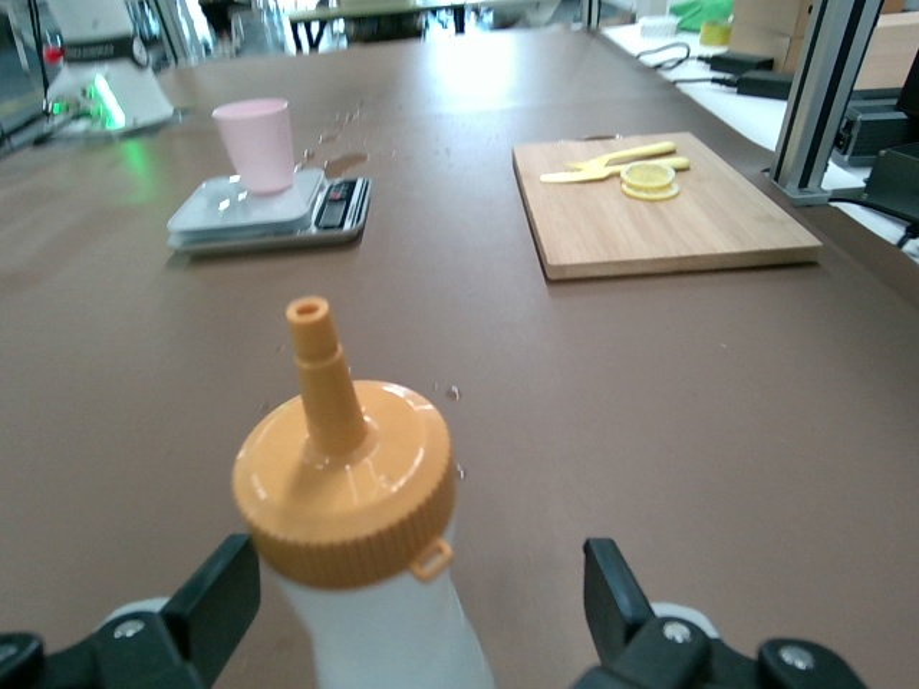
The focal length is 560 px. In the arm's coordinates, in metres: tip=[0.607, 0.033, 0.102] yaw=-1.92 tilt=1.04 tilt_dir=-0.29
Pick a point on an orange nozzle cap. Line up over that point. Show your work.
Orange nozzle cap: at (346, 481)
Where the gripper would land: (426, 549)
Offset right in the image ≈ -0.011 m
Offset up in the image ≈ -0.015 m (as if seen from straight overhead; perspective puts the point's pixel above the landing spot)
Image right, in the arm's axes = (cos(yaw), sin(yaw)) = (cos(-1.92), sin(-1.92)) = (-0.342, -0.940)
Image up, in the arm's axes = (-sin(yaw), cos(yaw)) = (0.940, -0.342)
Move = offset right × image right + offset up × image up = -0.011 × (-0.342, -0.940) + (-0.015) × (0.940, -0.342) = (-0.010, 0.015) m
New position = tip + move = (0.607, 0.033) + (-0.010, 0.015) = (0.597, 0.048) m
Length of the move = √((-0.010)² + 0.015²) = 0.018 m
Lined up before moving (within 0.02 m)? 0.018 < 0.02, so yes
